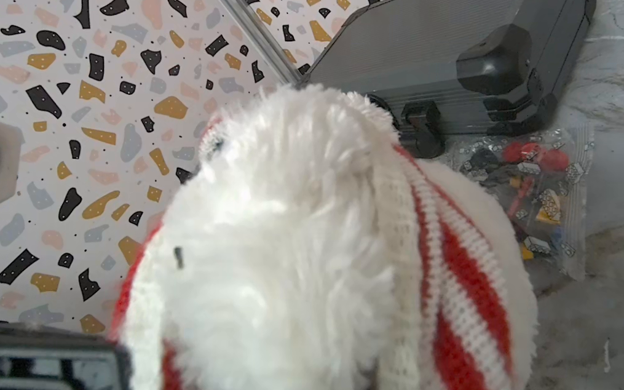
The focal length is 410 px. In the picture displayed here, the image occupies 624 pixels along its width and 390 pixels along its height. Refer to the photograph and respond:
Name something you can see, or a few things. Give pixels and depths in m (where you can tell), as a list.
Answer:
- closed grey case (457, 42): 0.395 m
- knit sweater (457, 279)

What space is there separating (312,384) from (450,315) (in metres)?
0.03

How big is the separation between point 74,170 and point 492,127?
0.64 m

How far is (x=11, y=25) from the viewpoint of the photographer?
623mm

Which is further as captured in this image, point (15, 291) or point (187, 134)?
point (187, 134)

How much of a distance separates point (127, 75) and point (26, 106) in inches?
6.53

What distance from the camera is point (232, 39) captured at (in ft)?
2.80

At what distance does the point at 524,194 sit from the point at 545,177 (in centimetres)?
2.3

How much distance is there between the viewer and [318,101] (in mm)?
95

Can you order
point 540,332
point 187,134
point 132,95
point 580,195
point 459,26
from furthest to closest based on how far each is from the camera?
point 187,134 > point 132,95 > point 459,26 > point 580,195 > point 540,332

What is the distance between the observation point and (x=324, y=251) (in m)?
0.08

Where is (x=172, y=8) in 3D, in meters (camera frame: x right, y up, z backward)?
(-0.278, 0.347, -0.776)

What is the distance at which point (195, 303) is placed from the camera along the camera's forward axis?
0.08m

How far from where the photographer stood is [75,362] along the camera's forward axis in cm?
9.3

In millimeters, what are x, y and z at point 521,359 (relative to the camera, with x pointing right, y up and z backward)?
(50, -36, -107)

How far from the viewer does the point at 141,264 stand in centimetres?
9.1

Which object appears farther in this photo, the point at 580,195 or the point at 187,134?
the point at 187,134

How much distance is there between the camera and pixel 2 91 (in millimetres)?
622
